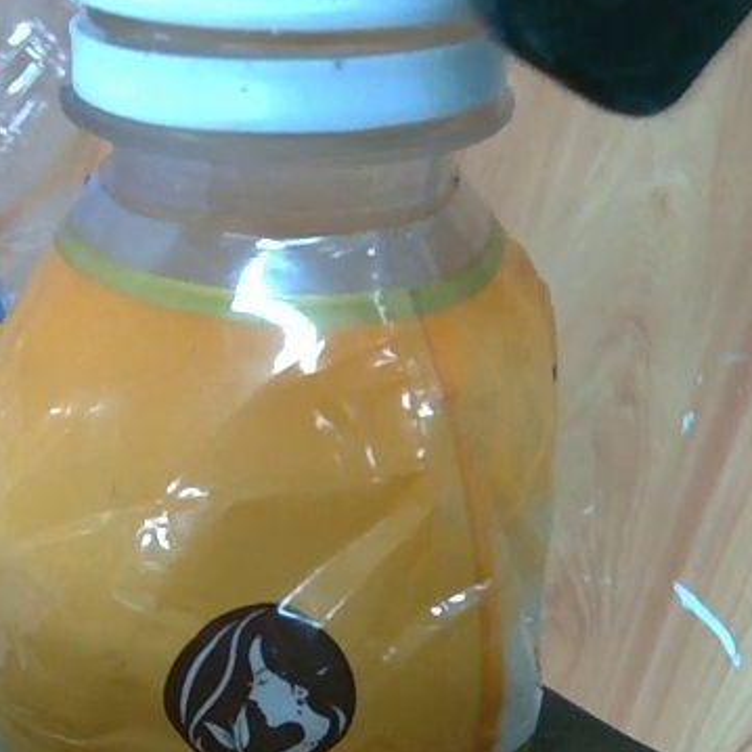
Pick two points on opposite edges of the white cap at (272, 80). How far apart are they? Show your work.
True size ~ 2.9 cm
Edges: (72, 71), (505, 91)
Size in pixels = sqrt((505 - 72)**2 + (91 - 71)**2) = 433 px
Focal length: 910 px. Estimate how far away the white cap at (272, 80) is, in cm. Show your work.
Depth = focal length * true size / size in pixels = 910 * 2.9 / 433 = 6.1 cm
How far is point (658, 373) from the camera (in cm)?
33.0
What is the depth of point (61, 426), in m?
0.063
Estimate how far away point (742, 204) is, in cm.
32.4
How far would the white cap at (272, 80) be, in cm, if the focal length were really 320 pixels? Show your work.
Depth = focal length * true size / size in pixels = 320 * 2.9 / 433 = 2.1 cm
